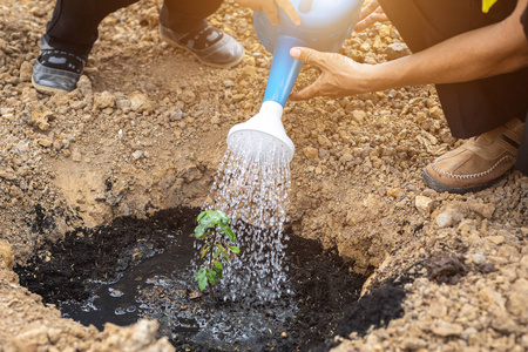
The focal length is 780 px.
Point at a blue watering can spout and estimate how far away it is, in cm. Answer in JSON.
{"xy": [283, 69], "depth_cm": 157.2}
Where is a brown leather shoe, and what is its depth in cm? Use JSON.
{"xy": [476, 161], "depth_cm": 161.1}
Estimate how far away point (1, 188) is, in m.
1.660
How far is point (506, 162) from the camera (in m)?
1.610
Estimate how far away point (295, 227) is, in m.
1.777
